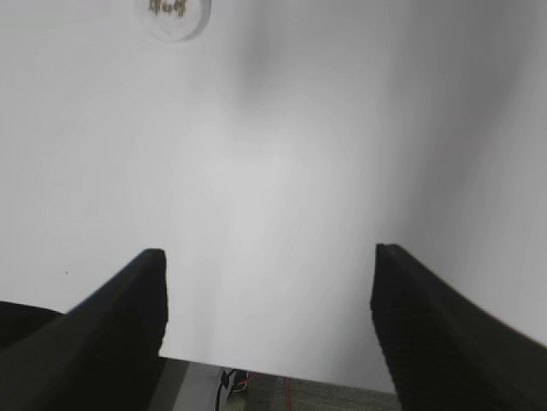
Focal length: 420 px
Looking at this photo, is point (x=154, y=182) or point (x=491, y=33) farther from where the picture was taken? point (x=154, y=182)
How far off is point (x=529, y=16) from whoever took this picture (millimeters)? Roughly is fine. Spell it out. one hundred sixty-four millimetres
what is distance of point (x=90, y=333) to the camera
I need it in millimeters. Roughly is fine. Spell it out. seventy-seven millimetres
